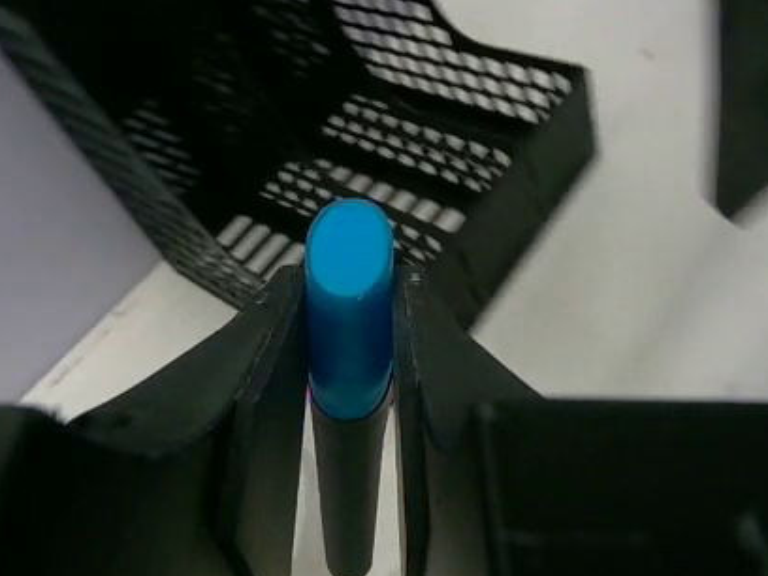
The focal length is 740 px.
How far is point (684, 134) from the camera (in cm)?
55.6
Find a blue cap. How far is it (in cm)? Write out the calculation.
Location: (349, 240)
Endpoints: (350, 200), (350, 418)
Apparent span = 418 - 200 = 218 px
Physical span ≈ 4.2 cm
Depth = focal length · physical span / apparent span = 740 · 4.2 / 218 = 14.3 cm
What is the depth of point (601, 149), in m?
0.570
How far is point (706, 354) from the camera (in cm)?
43.5
